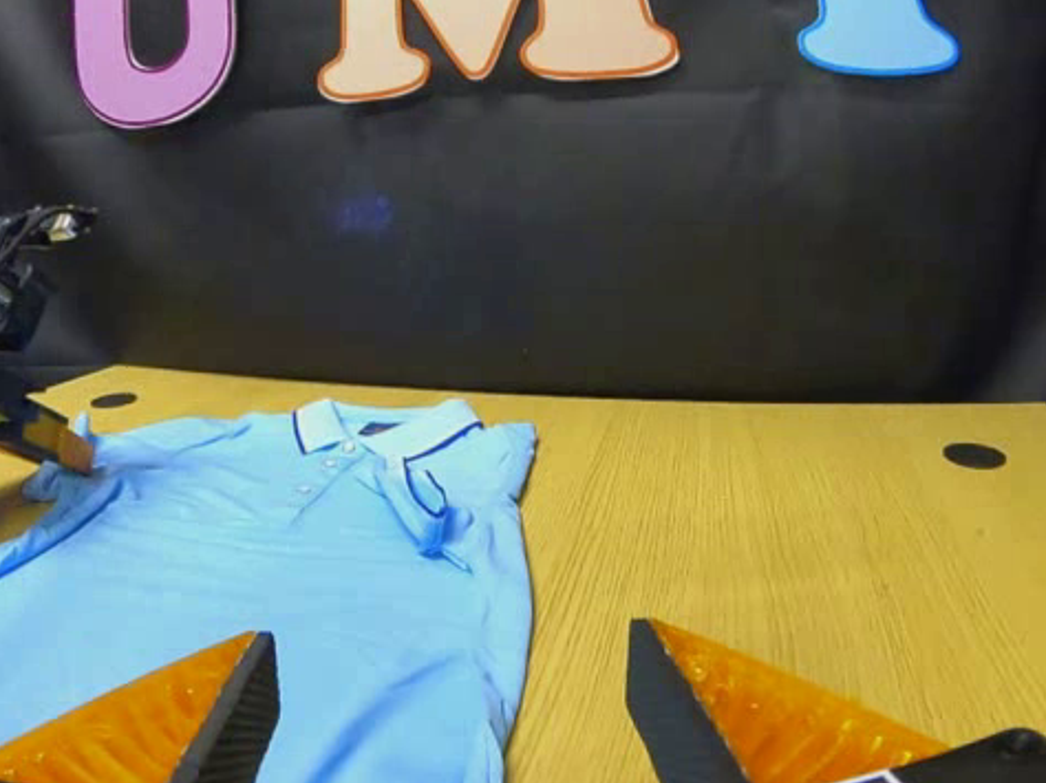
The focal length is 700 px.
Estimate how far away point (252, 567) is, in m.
0.40
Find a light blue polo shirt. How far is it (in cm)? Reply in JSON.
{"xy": [314, 526], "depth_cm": 45.1}
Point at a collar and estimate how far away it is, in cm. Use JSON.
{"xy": [431, 426], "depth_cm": 62.2}
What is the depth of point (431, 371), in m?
0.77
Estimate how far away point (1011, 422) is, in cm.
50.4
